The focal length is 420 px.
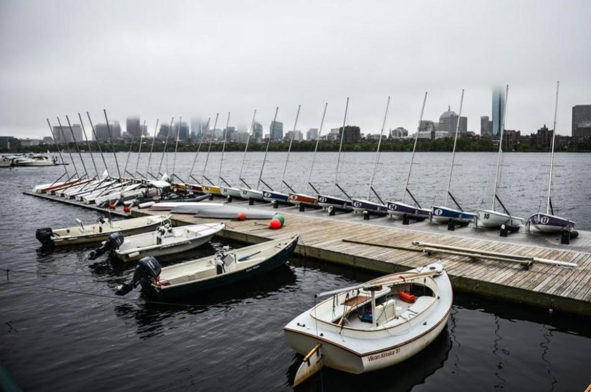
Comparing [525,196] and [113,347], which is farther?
[525,196]

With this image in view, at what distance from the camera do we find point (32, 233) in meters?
26.7

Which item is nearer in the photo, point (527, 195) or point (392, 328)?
point (392, 328)

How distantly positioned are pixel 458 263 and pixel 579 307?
13.8 ft

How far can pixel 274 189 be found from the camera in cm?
6241

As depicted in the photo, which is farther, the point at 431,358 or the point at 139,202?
the point at 139,202

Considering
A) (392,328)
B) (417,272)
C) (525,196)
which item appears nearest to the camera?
(392,328)

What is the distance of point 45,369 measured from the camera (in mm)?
10656

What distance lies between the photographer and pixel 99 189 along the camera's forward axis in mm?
40812

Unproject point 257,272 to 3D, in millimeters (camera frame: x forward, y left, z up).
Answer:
(16531, 1508, -3015)

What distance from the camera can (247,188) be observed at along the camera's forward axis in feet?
110

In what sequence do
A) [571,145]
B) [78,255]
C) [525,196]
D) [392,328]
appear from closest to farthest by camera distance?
[392,328]
[78,255]
[525,196]
[571,145]

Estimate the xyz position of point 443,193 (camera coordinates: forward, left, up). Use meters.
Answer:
(55.75, -19.72, 0.29)

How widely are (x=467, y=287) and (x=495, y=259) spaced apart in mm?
2127

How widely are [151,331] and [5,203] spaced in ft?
129

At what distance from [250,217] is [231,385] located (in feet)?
52.4

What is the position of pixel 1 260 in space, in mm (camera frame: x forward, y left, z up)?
(20422, 14324, -3135)

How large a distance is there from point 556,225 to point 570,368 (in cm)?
1064

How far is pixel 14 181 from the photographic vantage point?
70.1 m

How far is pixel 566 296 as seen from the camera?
12.3 meters

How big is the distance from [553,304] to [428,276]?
3802 mm

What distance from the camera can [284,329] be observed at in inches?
391

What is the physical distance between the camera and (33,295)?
51.6ft
